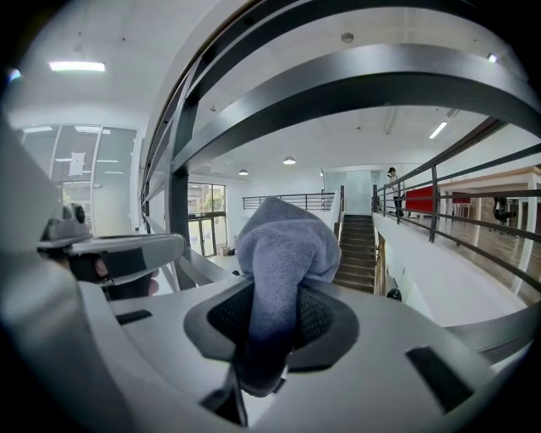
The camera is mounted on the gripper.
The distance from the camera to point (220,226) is 26.1 feet.
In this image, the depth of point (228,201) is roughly 26.8 feet.
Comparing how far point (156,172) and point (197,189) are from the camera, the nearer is point (156,172).
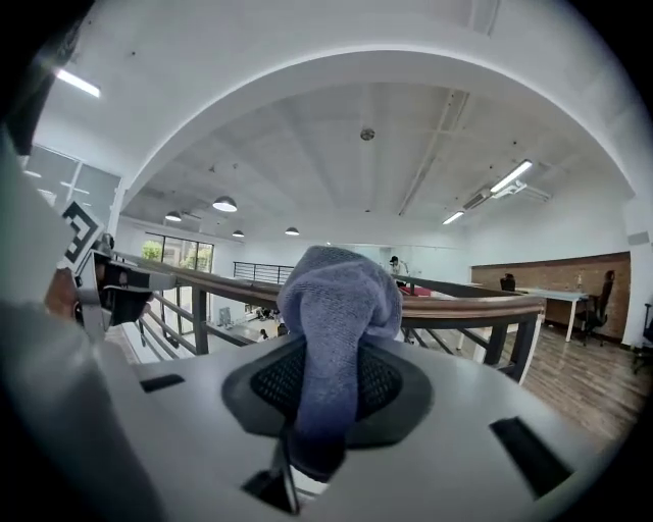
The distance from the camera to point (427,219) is 18.9 feet.
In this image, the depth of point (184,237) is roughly 17.7 feet.
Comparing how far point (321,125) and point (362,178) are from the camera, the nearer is point (321,125).
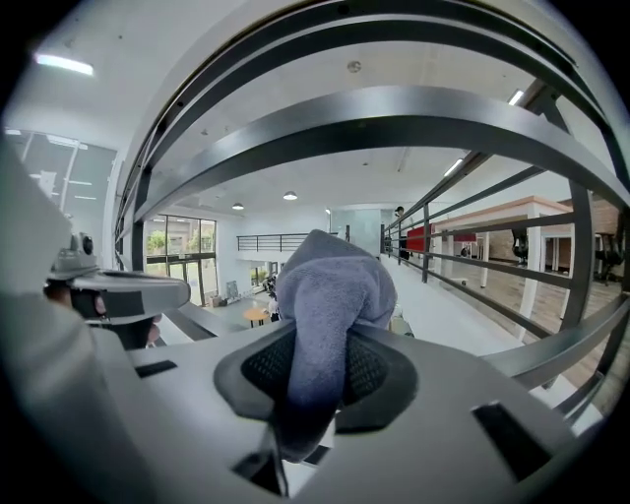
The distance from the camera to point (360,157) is 15.9 feet.
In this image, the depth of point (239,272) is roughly 27.9 feet.
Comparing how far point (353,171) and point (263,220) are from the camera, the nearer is point (353,171).
